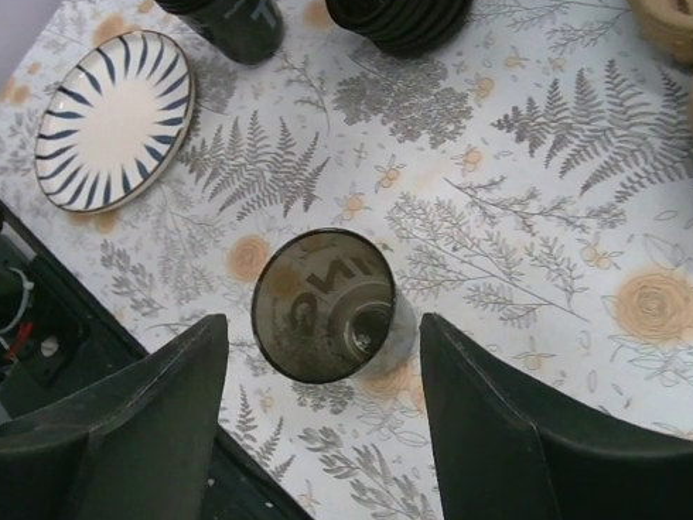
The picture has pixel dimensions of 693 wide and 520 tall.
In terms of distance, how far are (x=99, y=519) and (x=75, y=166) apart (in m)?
0.567

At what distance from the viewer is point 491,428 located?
86mm

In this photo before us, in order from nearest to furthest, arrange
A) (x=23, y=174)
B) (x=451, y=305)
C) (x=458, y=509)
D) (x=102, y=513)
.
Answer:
(x=102, y=513), (x=458, y=509), (x=451, y=305), (x=23, y=174)

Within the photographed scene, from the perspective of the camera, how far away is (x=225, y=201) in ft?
1.576

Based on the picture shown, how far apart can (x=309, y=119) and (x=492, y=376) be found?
1.317ft

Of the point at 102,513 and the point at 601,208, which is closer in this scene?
the point at 102,513

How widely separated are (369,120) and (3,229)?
16.70 inches

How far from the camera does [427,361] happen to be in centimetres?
13.8

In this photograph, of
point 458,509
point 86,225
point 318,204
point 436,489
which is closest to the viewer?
point 458,509

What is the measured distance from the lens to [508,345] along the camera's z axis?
35.7 centimetres

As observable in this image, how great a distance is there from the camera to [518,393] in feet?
0.300

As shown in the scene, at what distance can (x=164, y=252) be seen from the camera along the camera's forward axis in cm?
49.0

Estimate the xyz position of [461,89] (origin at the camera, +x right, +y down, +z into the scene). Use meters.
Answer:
(0.087, -0.129, 0.423)

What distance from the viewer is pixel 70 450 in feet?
0.197

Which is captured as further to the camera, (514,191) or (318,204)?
(318,204)

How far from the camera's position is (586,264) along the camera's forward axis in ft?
1.158

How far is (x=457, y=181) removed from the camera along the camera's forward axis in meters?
0.403

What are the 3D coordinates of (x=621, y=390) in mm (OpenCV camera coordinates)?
(159, 76, 326)

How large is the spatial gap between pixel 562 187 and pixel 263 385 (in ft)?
0.830

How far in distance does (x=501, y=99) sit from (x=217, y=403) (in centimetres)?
34.5

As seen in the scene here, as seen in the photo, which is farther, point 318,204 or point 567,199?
point 318,204

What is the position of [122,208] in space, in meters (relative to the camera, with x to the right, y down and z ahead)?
(-0.216, -0.050, 0.527)

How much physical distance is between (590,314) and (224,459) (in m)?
0.276
